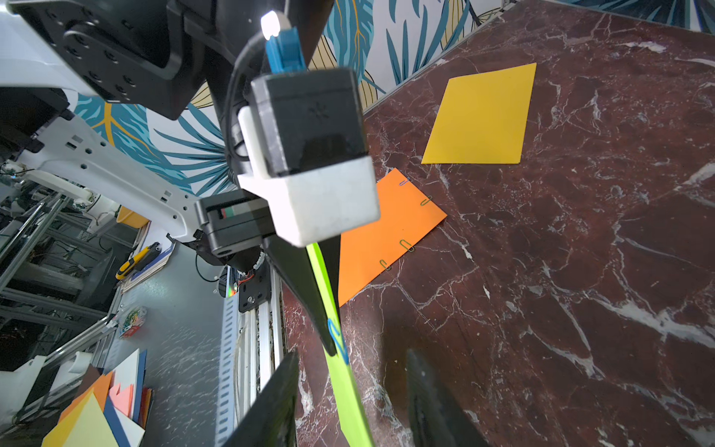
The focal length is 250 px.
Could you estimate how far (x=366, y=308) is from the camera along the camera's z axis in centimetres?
36.9

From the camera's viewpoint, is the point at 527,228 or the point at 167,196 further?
the point at 167,196

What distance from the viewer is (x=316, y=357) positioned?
0.368 meters

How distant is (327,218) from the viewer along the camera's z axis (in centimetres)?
7.5

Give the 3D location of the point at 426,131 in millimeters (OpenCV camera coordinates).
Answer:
(146, -160, 487)

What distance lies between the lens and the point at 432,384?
7.5cm

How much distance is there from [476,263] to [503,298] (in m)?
0.048

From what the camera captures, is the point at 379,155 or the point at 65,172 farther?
the point at 379,155

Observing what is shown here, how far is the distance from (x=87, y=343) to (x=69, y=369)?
0.067 metres

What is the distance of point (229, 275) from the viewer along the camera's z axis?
0.549 metres

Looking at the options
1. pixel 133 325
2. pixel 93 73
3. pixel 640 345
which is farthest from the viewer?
pixel 133 325

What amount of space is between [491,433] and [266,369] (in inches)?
12.23

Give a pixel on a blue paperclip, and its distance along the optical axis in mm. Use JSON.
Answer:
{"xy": [337, 339], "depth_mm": 144}

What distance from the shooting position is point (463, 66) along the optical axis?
0.531m

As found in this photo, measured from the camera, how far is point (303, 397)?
349 mm

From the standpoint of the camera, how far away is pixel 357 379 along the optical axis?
0.328 metres

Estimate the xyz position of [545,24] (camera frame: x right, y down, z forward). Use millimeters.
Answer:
(369, -347, 477)

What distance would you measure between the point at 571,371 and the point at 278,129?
328mm
